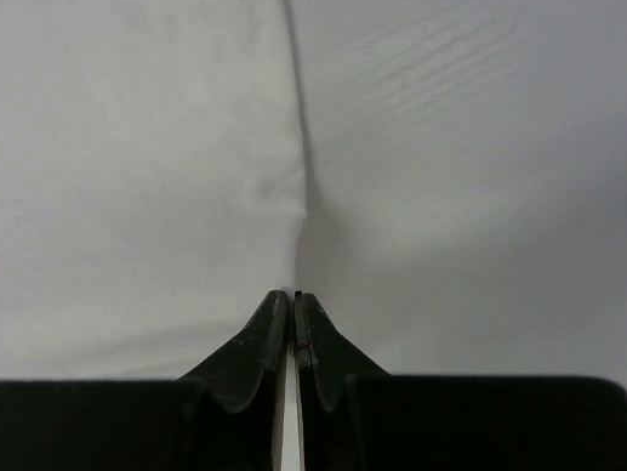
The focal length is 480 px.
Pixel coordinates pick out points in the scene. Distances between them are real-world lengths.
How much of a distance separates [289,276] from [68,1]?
14.6 cm

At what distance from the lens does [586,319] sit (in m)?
0.206

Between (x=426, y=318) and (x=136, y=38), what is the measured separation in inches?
6.66

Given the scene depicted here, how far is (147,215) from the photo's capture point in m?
0.205

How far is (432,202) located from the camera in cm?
20.0

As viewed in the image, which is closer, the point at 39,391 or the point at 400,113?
the point at 39,391

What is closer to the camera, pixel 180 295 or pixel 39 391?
pixel 39 391

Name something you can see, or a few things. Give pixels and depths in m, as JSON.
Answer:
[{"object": "fabric", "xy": [150, 165], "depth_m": 0.201}]

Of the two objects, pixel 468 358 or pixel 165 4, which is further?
pixel 468 358

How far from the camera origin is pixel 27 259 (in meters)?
0.211

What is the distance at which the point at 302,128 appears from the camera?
196mm

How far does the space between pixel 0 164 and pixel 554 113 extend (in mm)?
233

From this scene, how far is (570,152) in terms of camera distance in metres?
0.192

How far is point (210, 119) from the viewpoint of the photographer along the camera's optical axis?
0.196 m

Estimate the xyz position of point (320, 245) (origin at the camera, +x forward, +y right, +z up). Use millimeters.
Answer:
(205, 3, -4)

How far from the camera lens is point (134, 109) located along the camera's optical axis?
197 millimetres

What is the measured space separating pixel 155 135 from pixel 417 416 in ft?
0.622

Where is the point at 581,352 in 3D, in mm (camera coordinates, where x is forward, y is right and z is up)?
(209, 115, -50)
